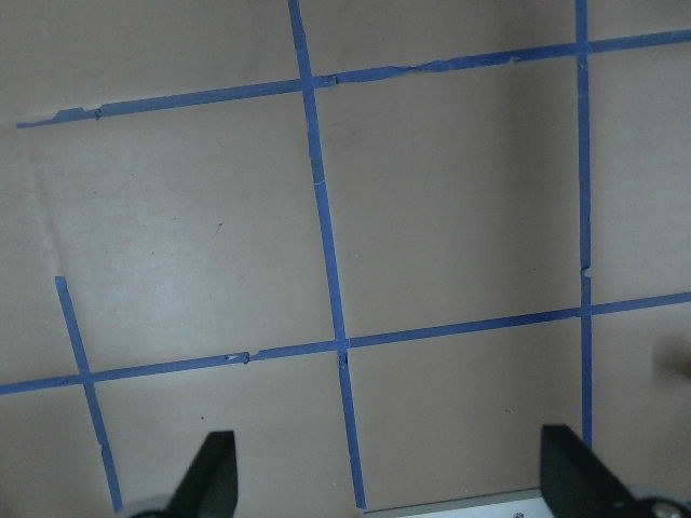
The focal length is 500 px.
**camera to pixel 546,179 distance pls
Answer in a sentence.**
In this image, the depth of pixel 546,179 is roughly 457 mm.

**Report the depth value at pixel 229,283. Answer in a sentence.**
In camera coordinates, pixel 229,283 has a depth of 469 mm.

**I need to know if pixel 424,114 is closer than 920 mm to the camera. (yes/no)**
yes

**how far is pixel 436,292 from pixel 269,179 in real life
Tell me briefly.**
Straight-line distance, pixel 269,179 to pixel 436,292: 189 mm.

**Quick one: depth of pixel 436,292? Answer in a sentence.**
The camera sees pixel 436,292 at a depth of 481 mm.

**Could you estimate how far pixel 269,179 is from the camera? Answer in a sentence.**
The picture puts pixel 269,179 at a depth of 447 mm.

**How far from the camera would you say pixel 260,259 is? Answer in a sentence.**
The z-distance from the camera to pixel 260,259 is 465 mm.

